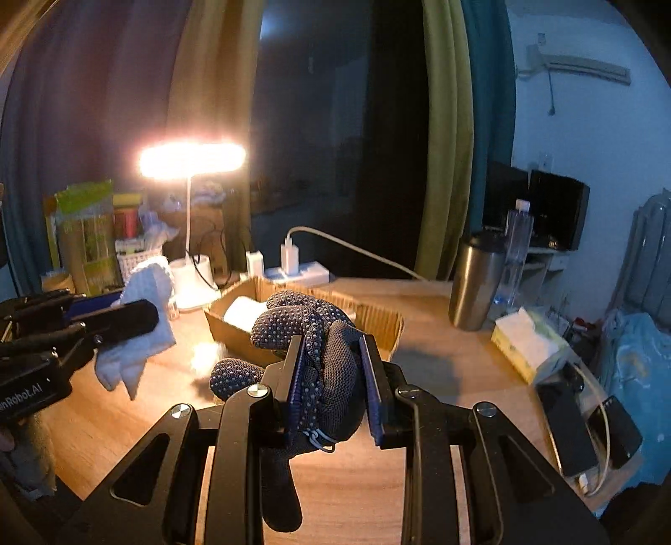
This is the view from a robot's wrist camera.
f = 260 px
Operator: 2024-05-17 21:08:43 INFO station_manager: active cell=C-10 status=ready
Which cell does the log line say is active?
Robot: The active cell is C-10.
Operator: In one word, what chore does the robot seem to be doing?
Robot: Tidying
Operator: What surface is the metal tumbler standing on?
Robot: A light wooden desk
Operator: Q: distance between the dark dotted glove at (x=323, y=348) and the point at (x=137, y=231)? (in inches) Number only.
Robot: 19.1
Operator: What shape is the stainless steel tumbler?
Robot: Roughly cylindrical
